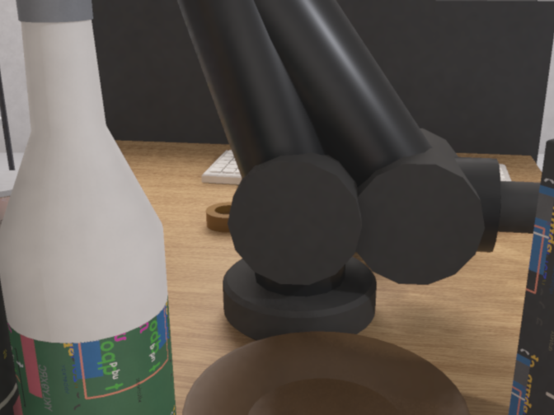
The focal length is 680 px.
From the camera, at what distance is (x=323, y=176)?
52.0 cm

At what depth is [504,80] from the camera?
1.066 m

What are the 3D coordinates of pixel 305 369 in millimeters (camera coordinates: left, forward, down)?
(-22, 525, 126)

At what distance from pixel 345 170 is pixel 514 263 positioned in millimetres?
272

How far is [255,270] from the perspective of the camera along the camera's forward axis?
1.820ft

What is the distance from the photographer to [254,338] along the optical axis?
0.573 m

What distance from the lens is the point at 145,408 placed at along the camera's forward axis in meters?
0.325

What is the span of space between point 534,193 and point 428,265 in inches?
4.29

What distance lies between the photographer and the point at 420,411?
472 millimetres

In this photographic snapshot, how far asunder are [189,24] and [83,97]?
26.0 centimetres

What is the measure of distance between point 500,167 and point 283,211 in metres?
0.557

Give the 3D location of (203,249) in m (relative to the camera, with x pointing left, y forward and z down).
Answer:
(0.082, 0.756, 0.047)

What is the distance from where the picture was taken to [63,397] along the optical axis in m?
0.308

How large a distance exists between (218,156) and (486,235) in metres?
0.625

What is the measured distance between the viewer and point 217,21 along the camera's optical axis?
1.661 ft

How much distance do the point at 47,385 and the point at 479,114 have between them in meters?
0.924

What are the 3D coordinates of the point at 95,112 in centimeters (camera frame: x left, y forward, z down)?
(7.9, 29.3, -4.1)

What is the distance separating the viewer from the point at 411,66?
1080 mm
